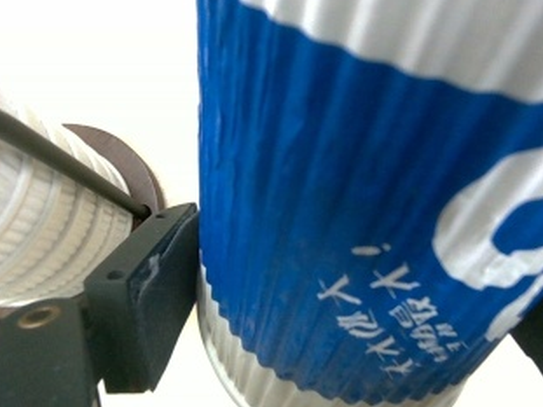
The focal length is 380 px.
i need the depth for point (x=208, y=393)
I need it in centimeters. 18.1cm
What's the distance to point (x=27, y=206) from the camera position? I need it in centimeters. 11.7cm
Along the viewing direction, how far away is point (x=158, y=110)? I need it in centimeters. 22.2cm
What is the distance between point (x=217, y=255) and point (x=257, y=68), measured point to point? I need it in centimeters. 3.7cm
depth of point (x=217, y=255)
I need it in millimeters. 70mm
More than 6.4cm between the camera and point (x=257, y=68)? no
